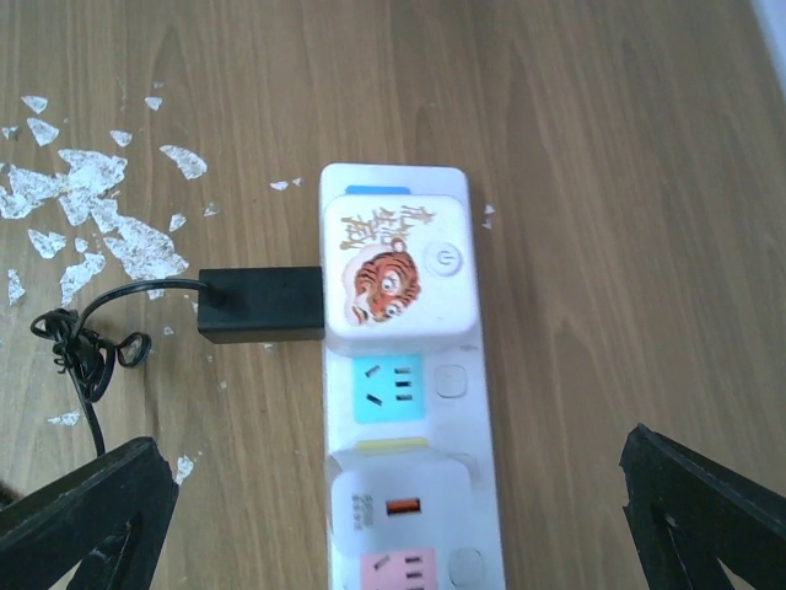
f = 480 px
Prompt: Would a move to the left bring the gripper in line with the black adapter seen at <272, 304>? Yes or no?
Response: yes

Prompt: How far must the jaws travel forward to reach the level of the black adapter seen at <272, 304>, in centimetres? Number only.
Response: 9.6

